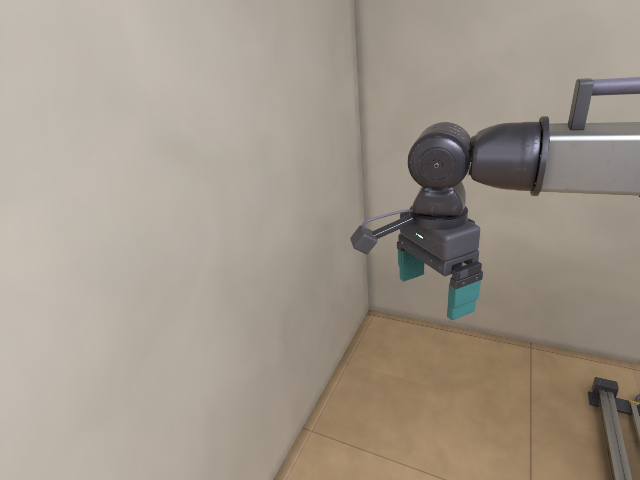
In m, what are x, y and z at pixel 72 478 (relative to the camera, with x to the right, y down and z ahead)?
(-0.409, 0.394, 0.645)

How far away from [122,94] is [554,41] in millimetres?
1283

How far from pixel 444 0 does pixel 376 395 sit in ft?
4.798

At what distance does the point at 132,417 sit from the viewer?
742 mm

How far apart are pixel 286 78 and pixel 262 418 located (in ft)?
3.283

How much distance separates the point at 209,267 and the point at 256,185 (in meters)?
0.256

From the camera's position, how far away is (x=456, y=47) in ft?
4.458

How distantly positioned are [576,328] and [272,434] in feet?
4.265

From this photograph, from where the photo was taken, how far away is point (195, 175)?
816 millimetres

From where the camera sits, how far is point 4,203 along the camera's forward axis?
1.680 feet

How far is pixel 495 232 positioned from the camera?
5.217 ft

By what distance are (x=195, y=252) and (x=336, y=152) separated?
2.545 ft

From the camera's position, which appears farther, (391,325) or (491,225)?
(391,325)

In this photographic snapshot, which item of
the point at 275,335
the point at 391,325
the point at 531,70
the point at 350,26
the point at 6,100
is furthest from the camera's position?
the point at 391,325

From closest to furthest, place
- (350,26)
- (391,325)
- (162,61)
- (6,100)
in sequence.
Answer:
(6,100) < (162,61) < (350,26) < (391,325)

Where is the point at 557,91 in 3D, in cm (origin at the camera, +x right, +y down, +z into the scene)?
(78.6, -49.1, 129.2)

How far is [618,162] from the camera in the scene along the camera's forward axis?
0.369 metres

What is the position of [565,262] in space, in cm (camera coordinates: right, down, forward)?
(95.9, 8.8, 152.5)

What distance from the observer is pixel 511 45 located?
128.9cm

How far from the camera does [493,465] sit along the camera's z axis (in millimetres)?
1271

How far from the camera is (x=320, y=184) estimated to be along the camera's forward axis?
1360mm

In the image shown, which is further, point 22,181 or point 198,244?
point 198,244

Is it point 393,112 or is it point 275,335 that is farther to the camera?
point 393,112
